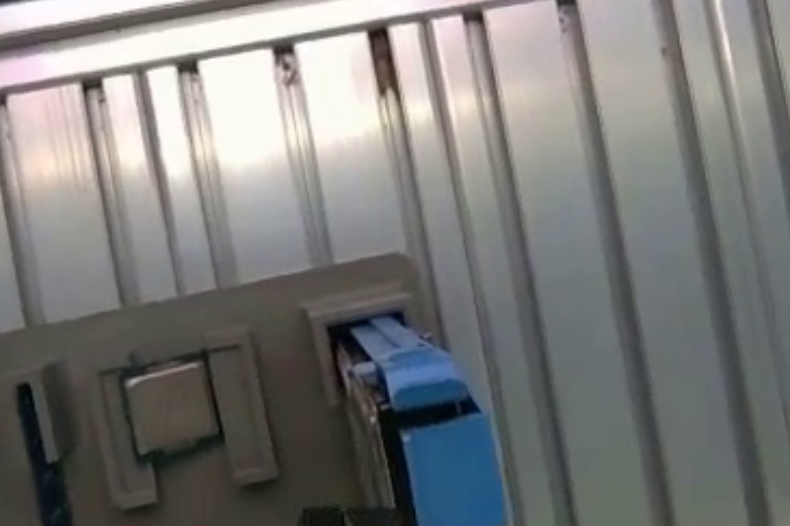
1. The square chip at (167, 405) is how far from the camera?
Roughly 33.1 centimetres.
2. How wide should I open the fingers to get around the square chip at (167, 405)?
Just about 3.3 centimetres.
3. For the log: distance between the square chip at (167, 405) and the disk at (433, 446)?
Around 16.1 centimetres.
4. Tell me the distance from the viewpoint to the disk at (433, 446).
The camera is 19.2 centimetres from the disk at (433, 446).
